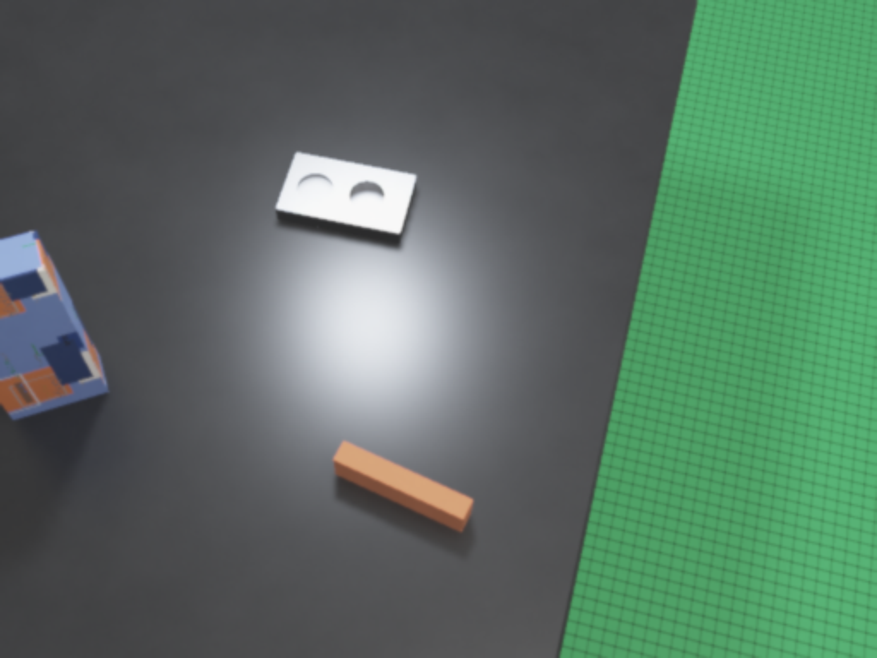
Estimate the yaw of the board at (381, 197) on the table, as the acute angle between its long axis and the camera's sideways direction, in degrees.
about 12 degrees
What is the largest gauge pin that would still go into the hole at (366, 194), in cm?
about 2 cm
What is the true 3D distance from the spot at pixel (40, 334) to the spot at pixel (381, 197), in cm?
about 19 cm
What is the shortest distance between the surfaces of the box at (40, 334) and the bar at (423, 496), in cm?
about 12 cm
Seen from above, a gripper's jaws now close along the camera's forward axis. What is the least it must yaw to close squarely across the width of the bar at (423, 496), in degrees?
about 25 degrees
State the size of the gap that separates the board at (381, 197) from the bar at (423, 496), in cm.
about 12 cm
